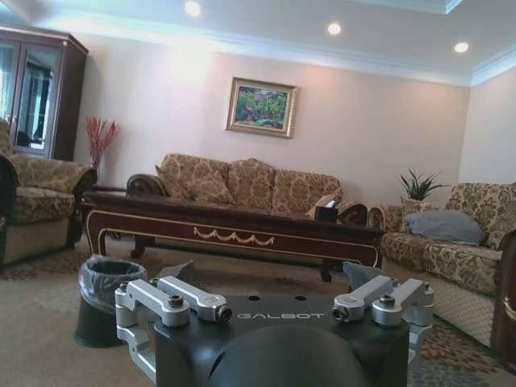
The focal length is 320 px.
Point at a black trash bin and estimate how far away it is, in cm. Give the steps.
Position in the image: (106, 294)
Edges: (98, 347), (115, 260)
Size in pixels = √((115 - 98)² + (347 - 260)²) = 89 px
True size ≈ 33.6 cm
Distance from the camera = focal length × true size / size in pixels = 320 × 33.6 / 89 = 120.8 cm
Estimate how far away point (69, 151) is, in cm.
373.4
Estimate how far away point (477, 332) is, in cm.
155.0
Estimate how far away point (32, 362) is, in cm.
98.3
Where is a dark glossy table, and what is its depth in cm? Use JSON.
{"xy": [235, 230], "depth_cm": 178.9}
